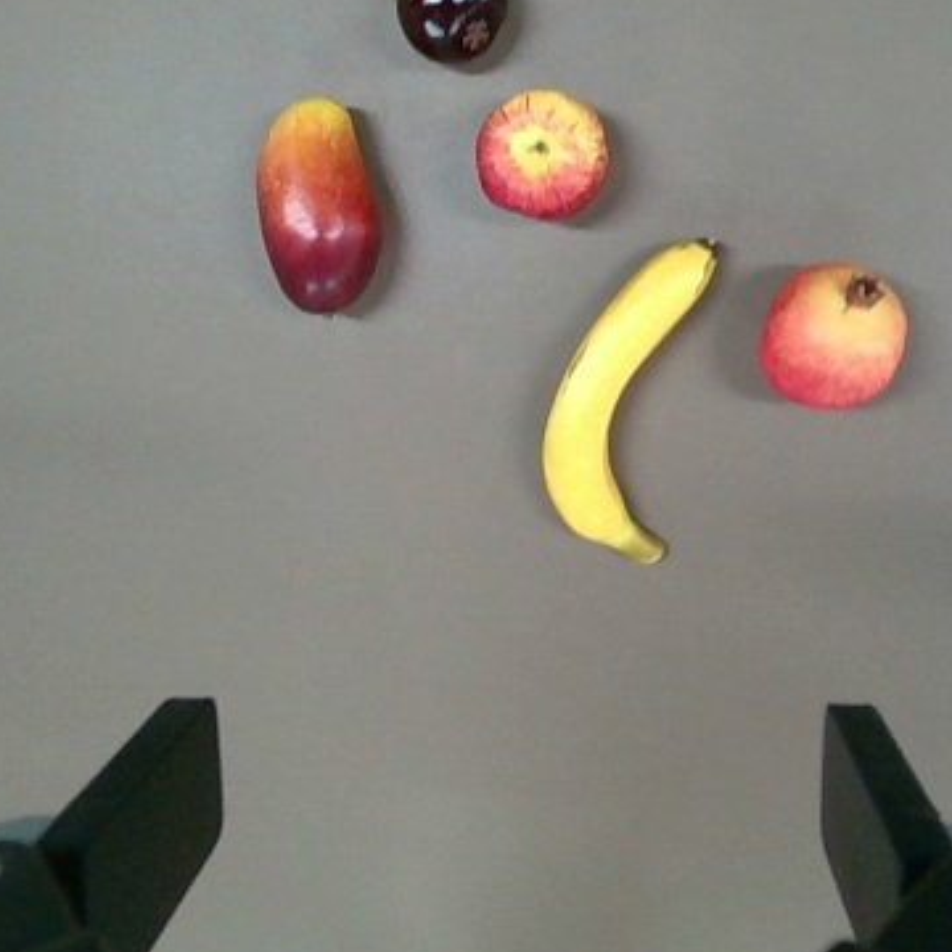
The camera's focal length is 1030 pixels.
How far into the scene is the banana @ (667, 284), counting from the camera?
It's about 0.566 m away.
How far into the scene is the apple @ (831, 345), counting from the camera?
It's about 0.524 m away.
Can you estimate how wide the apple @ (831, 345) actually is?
Best guess: 0.073 m.
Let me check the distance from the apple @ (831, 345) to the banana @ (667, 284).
Estimated: 0.097 m.
